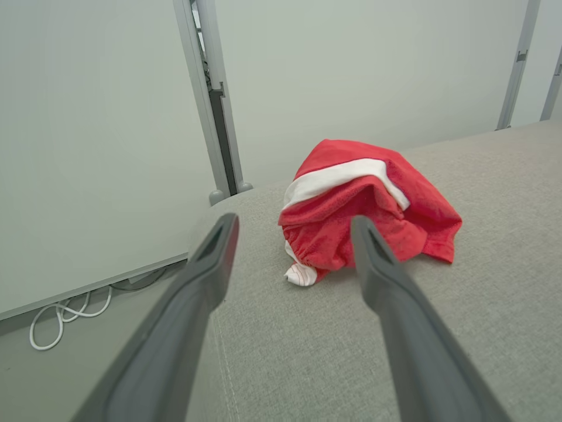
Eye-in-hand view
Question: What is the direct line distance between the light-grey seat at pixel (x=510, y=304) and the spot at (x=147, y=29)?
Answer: 0.701 meters

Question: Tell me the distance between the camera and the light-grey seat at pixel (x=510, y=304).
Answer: 0.223 meters

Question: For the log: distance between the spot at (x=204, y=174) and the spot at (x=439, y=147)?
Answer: 0.539 meters

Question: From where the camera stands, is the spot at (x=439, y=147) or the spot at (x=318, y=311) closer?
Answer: the spot at (x=318, y=311)

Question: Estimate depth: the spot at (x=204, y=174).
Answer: 0.723 meters

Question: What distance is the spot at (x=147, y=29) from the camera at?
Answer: 0.547 meters

